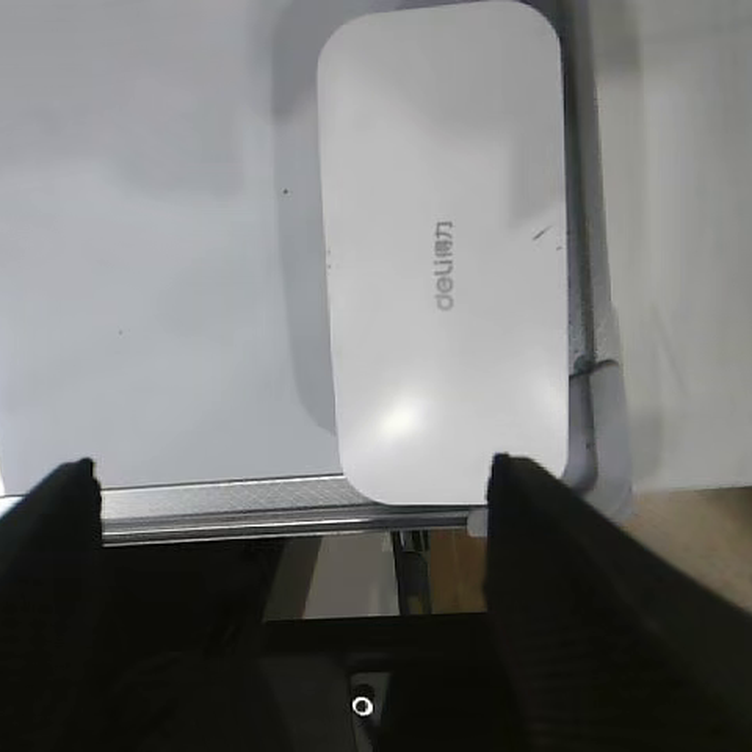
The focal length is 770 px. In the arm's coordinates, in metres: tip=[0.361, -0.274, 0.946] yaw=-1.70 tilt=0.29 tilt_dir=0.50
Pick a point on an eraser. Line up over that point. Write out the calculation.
Eraser: at (444, 253)
Spot straight below the gripper: (340, 371)
Offset right in the picture ≈ 0.027 m
Offset up in the picture ≈ 0.034 m
Picture right, in the arm's axes = (cos(yaw), sin(yaw)) = (cos(-1.70), sin(-1.70)) = (-0.129, -0.992)
Picture up, in the arm's axes = (-sin(yaw), cos(yaw)) = (0.992, -0.129)
Move = offset right × picture right + offset up × picture up = 0.027 × (-0.129, -0.992) + 0.034 × (0.992, -0.129) = (0.030, -0.031) m
New position = tip + move = (0.361, -0.274) + (0.030, -0.031) = (0.391, -0.305) m
Length of the move = √(0.030² + (-0.031)²) = 0.043 m
Lined up before the move (within 0.02 m)? 0.043 ≥ 0.02, so no
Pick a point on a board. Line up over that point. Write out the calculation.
Board: at (104, 235)
Spot straight below the gripper: (340, 371)
Offset right in the picture ≈ -0.082 m
Offset up in the picture ≈ 0.035 m
Picture right, in the arm's axes = (cos(yaw), sin(yaw)) = (cos(-1.70), sin(-1.70)) = (-0.129, -0.992)
Picture up, in the arm's axes = (-sin(yaw), cos(yaw)) = (0.992, -0.129)
Move = offset right × picture right + offset up × picture up = -0.082 × (-0.129, -0.992) + 0.035 × (0.992, -0.129) = (0.045, 0.077) m
New position = tip + move = (0.361, -0.274) + (0.045, 0.077) = (0.406, -0.197) m
Length of the move = √(0.045² + 0.077²) = 0.089 m
Lined up before the move (within 0.02 m)? 0.089 ≥ 0.02, so no
